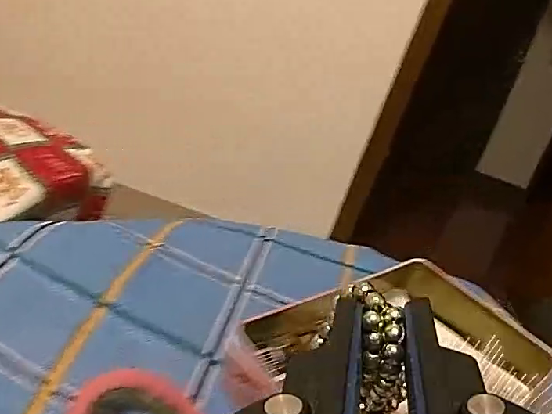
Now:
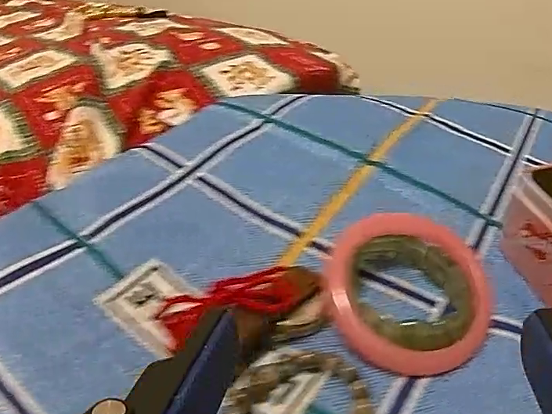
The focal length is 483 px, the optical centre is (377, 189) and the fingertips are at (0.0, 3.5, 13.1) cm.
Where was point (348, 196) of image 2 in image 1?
[84, 340]
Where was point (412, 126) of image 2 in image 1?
[145, 260]
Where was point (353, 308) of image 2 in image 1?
out of view
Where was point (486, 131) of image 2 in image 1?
[215, 260]
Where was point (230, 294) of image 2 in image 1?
out of view
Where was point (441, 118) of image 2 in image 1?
[173, 248]
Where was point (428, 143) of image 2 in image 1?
[159, 280]
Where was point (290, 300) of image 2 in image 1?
out of view
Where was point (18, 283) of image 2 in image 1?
out of view
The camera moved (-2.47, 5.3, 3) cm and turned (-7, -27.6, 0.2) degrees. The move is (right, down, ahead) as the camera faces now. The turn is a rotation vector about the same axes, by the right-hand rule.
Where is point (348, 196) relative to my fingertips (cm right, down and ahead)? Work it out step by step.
Same point in image 1: (84, 340)
Lens distortion: too large to triangulate
Depth ≈ 27.0 cm
Right of the camera = (x - centre x) × depth / focal length = (348 - 377) × 27.0 / 483 = -1.6 cm
Down from the camera = (y - centre y) × depth / focal length = (196 - 189) × 27.0 / 483 = 0.4 cm
From the fingertips = (right, down, depth) - fingertips = (-1.6, 0.4, 27.0) - (0.0, 3.5, 13.1) = (-1.6, -3.1, 13.9) cm
Would the fingertips close on that exact spot? no
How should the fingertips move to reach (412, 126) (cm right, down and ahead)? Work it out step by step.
Same point in image 1: (145, 260)
Lens distortion: too large to triangulate
Depth ≈ 33.6 cm
Right of the camera = (x - centre x) × depth / focal length = (412 - 377) × 33.6 / 483 = 2.4 cm
Down from the camera = (y - centre y) × depth / focal length = (126 - 189) × 33.6 / 483 = -4.4 cm
From the fingertips = (right, down, depth) - fingertips = (2.4, -4.4, 33.6) - (0.0, 3.5, 13.1) = (2.4, -7.9, 20.5) cm
Would the fingertips close on that exact spot? no
